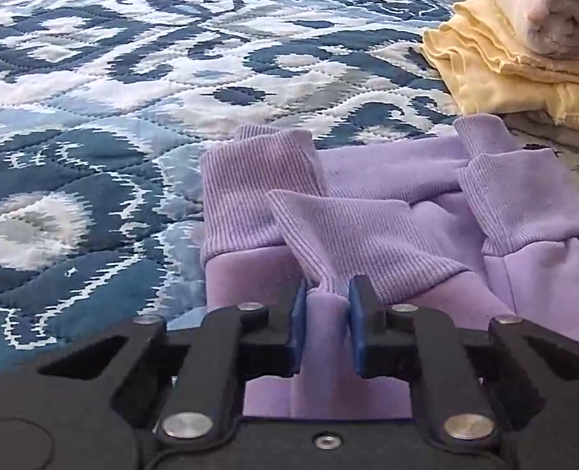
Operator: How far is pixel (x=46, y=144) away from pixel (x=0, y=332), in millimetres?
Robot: It's about 113 mm.
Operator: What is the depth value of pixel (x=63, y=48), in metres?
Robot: Pixel (x=63, y=48) sits about 0.298 m away.
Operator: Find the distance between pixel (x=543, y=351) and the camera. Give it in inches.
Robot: Estimated at 3.3 in.
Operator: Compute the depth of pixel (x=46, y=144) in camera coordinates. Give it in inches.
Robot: That's 9.1 in.
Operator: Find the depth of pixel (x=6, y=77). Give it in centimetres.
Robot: Approximately 26.7 cm.
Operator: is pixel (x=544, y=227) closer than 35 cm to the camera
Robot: yes
